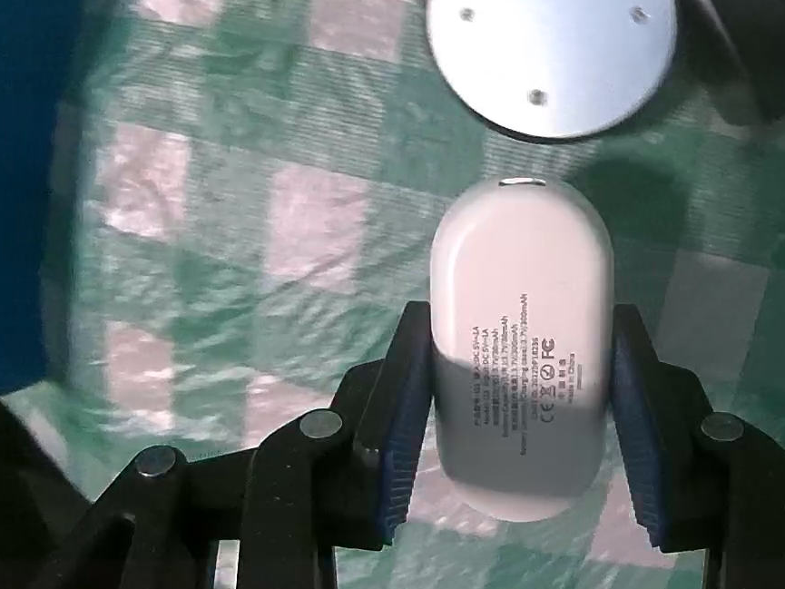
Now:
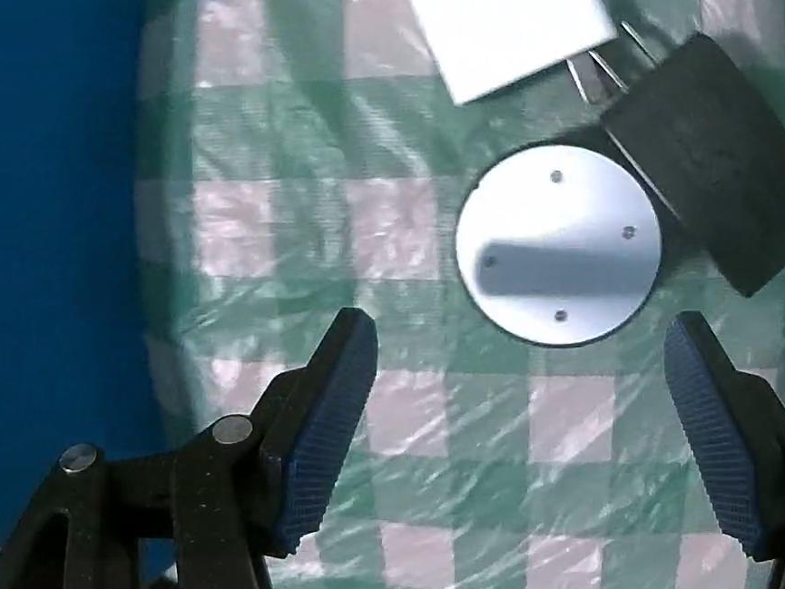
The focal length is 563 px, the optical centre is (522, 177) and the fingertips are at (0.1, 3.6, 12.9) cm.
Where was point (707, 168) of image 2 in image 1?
out of view
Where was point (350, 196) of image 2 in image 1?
out of view
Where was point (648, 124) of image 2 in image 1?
out of view
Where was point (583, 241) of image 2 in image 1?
[582, 14]
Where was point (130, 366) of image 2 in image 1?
[32, 145]
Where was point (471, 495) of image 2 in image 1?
[368, 353]
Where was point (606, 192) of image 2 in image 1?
out of view
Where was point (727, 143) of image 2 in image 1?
out of view
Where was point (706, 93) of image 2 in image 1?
out of view
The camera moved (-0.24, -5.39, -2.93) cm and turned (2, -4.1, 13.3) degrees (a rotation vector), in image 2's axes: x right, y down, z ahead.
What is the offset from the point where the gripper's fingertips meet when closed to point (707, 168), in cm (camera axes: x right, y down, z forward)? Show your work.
Match in image 1: out of view, so can't triangulate
Depth ≈ 13.7 cm
Right of the camera ≈ 4.7 cm
Down from the camera ≈ -0.2 cm
From the fingertips = (right, down, depth) - fingertips = (4.7, -0.2, 13.7) - (0.1, 3.6, 12.9) = (4.6, -3.8, 0.8) cm
Between the fingers? no
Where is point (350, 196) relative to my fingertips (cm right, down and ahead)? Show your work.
Match in image 1: out of view, so can't triangulate
Depth ≈ 18.5 cm
Right of the camera ≈ -5.8 cm
Down from the camera ≈ 0.6 cm
From the fingertips = (right, down, depth) - fingertips = (-5.8, 0.6, 18.5) - (0.1, 3.6, 12.9) = (-5.9, -3.0, 5.6) cm
Between the fingers? no
